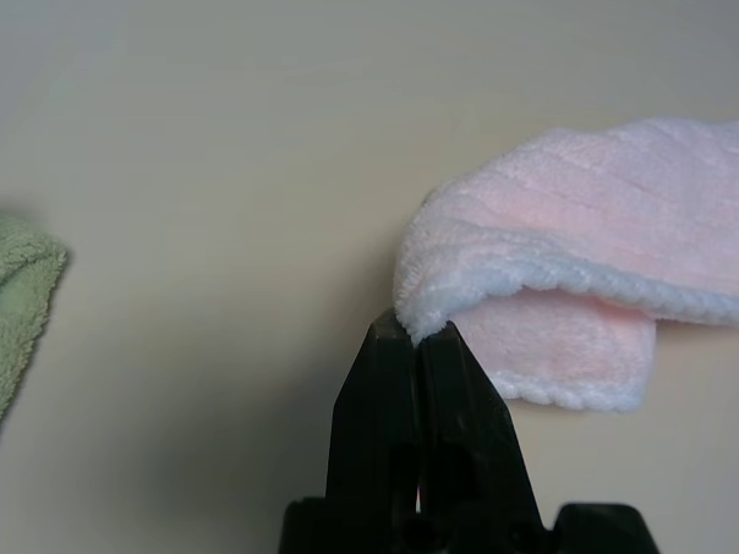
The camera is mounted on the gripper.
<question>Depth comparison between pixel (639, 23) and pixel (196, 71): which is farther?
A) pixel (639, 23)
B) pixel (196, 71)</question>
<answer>A</answer>
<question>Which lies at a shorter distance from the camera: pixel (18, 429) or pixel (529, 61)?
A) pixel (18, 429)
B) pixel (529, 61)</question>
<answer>A</answer>
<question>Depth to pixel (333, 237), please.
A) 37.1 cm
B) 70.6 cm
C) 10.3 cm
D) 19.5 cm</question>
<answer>D</answer>
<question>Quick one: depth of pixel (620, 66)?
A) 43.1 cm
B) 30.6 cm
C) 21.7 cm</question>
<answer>B</answer>
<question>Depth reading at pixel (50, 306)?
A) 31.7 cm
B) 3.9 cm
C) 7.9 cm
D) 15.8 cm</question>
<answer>D</answer>
